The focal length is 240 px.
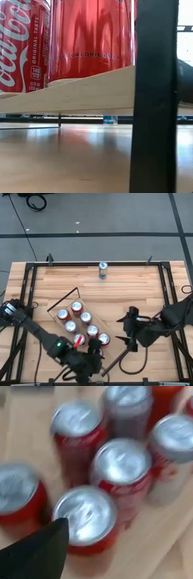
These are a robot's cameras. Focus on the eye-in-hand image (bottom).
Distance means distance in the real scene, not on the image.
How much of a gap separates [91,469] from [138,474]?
0.049m

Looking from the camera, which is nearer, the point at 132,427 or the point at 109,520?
the point at 109,520

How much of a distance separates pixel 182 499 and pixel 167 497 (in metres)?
0.039

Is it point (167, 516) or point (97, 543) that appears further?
point (167, 516)

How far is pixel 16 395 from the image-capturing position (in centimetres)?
54.9

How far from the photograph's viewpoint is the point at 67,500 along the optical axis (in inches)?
8.83

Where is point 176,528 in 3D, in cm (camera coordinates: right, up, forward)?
(11.5, -6.5, 33.7)

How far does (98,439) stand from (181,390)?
155 millimetres

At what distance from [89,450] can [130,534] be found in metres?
0.130

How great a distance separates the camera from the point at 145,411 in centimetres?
30.8

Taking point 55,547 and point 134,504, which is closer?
point 55,547

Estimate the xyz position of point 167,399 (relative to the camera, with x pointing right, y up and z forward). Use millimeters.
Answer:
(103, 118, 340)

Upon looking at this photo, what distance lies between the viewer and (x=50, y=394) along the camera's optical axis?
55.1cm

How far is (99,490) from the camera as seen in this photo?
0.756ft

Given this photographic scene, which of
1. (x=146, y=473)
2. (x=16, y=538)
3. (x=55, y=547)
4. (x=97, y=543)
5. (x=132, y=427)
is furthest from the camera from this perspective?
(x=132, y=427)

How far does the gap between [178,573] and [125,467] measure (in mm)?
201

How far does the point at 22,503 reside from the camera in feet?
0.739

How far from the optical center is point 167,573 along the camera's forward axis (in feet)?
1.129

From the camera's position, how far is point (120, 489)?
0.237 metres

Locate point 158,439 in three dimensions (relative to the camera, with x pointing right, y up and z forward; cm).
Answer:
(6.9, 4.8, 26.4)

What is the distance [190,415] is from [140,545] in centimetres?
18.2

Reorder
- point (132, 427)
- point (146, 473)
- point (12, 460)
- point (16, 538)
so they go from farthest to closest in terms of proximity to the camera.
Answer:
point (12, 460)
point (132, 427)
point (16, 538)
point (146, 473)

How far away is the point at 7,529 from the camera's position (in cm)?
24.3
